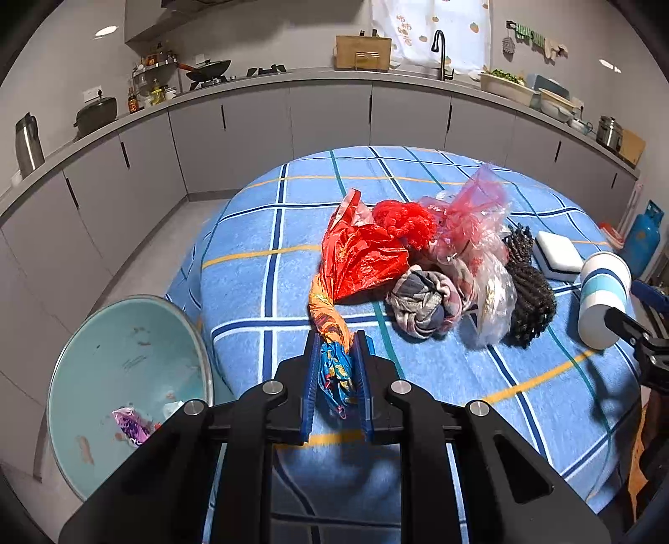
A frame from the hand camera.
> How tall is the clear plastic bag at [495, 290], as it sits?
Its top is 0.039 meters up.
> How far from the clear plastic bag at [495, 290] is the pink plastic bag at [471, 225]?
roughly 0.054 meters
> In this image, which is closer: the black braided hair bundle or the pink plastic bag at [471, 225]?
the black braided hair bundle
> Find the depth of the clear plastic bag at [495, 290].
It's about 0.153 meters away.
